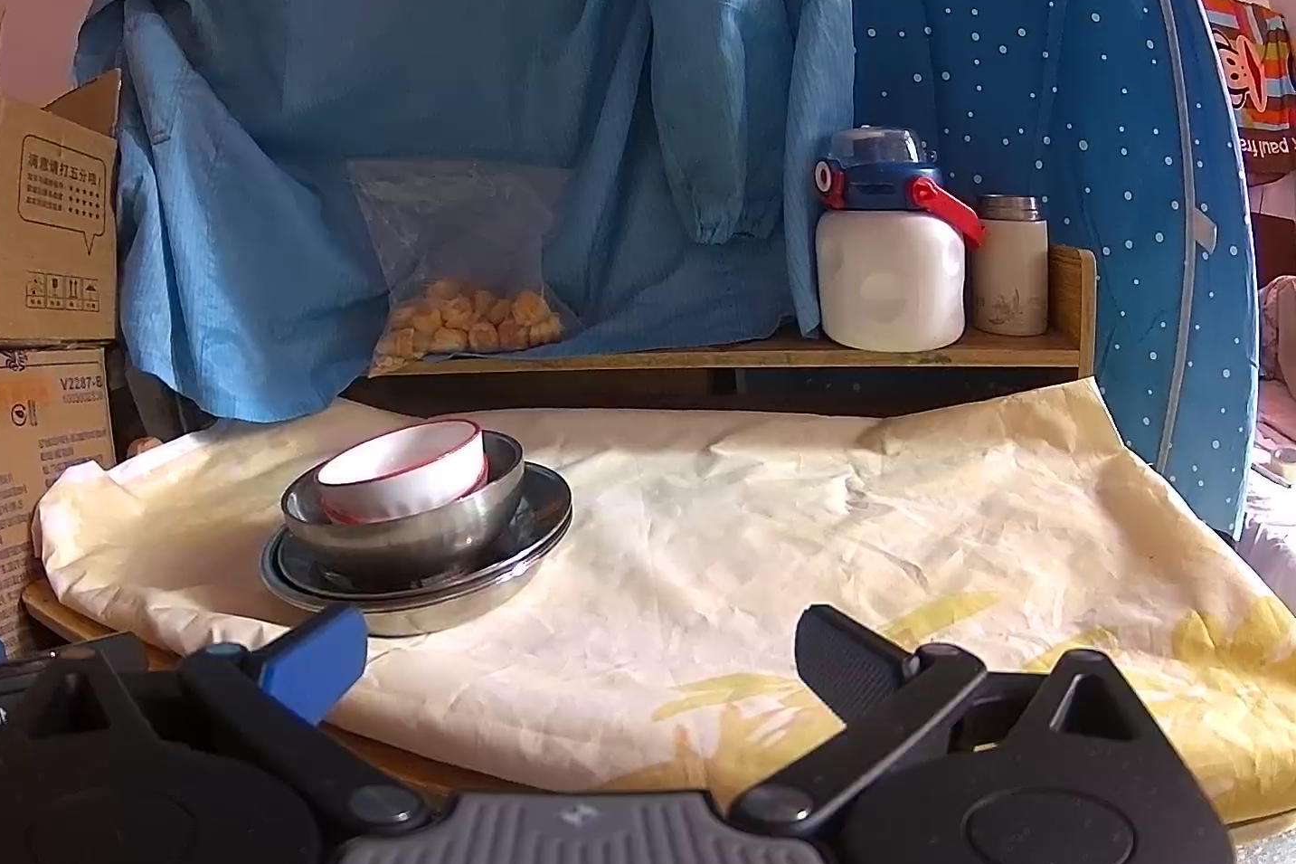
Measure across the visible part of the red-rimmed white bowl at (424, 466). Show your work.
True size ~ 8.1 cm
Edges: (320, 497), (483, 448)
Apparent size = sqrt((483 - 320)**2 + (497 - 448)**2) = 170 px
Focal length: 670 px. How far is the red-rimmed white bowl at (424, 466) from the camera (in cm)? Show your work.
Distance from the camera = focal length * true size / apparent size = 670 * 8.1 / 170 = 31.9 cm
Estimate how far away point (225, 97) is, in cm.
50.6
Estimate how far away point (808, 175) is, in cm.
43.5
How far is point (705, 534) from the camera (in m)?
0.353
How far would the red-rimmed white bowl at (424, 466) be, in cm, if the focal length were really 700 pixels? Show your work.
Distance from the camera = focal length * true size / apparent size = 700 * 8.1 / 170 = 33.4 cm
